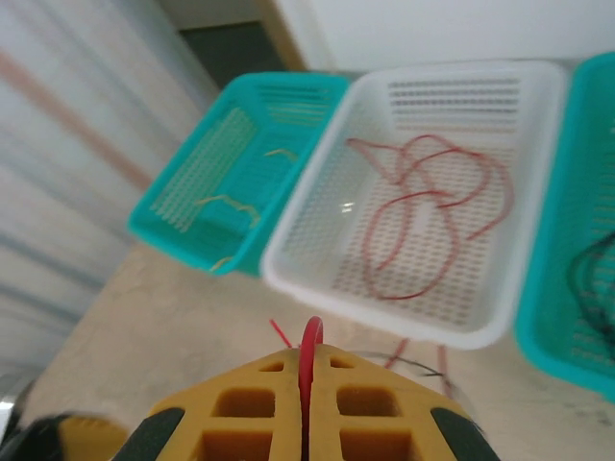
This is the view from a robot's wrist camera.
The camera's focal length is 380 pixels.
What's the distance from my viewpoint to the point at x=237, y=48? 2735 millimeters
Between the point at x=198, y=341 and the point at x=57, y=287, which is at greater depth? the point at x=57, y=287
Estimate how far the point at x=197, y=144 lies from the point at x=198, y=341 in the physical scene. 334 millimeters
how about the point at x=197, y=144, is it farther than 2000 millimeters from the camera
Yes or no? no
